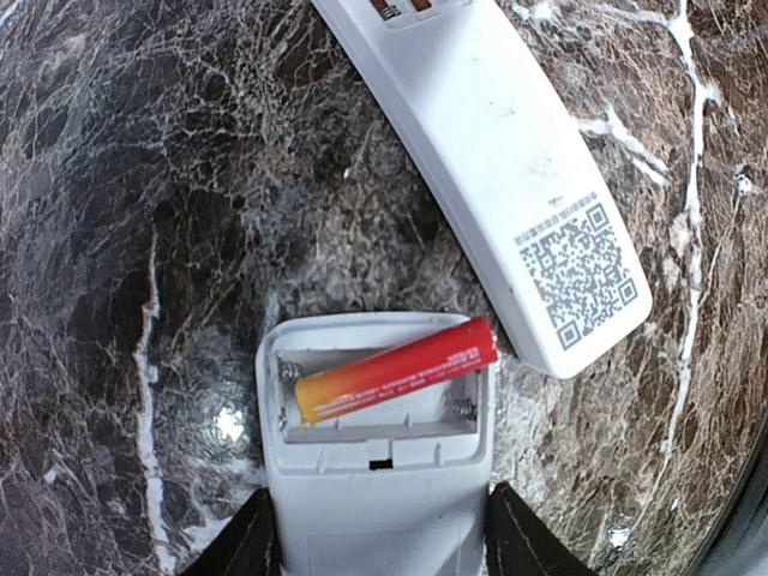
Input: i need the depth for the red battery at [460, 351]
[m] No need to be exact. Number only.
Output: 0.08
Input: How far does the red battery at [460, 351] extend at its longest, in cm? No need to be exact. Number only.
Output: 4
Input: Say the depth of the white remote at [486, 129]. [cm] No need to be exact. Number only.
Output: 8
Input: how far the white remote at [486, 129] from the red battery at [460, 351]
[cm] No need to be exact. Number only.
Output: 5
